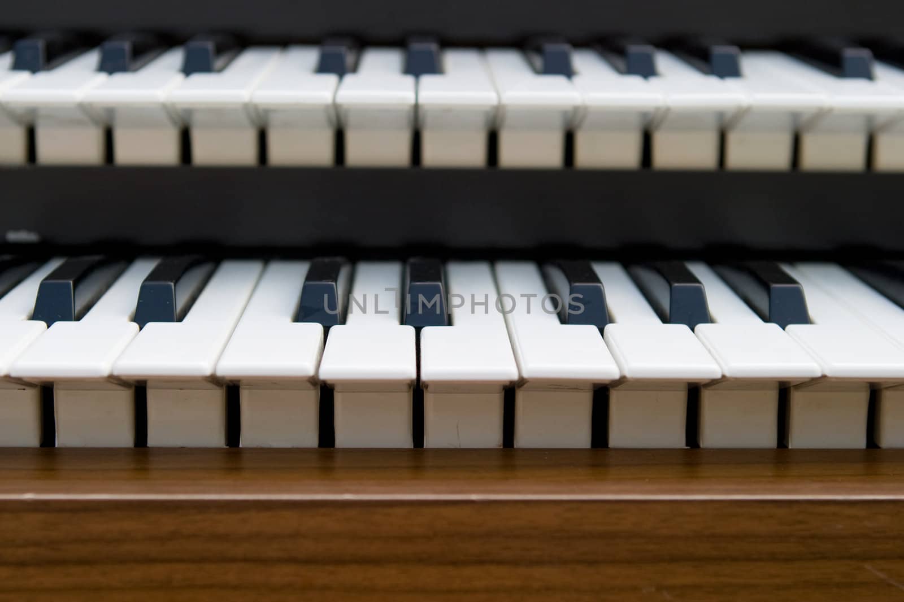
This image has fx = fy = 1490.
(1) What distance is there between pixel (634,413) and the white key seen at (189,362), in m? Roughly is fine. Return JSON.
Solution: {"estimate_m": 0.11}
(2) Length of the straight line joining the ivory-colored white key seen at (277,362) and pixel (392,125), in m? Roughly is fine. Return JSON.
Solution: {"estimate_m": 0.08}
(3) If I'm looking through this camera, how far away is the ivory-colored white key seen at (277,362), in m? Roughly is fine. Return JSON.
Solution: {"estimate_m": 0.35}
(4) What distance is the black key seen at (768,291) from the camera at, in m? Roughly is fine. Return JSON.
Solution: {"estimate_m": 0.38}
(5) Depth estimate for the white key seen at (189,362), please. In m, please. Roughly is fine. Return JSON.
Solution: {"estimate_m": 0.34}
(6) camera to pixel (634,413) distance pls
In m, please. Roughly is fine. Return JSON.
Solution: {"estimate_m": 0.37}
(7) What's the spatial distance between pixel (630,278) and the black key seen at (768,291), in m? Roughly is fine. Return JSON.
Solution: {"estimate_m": 0.04}
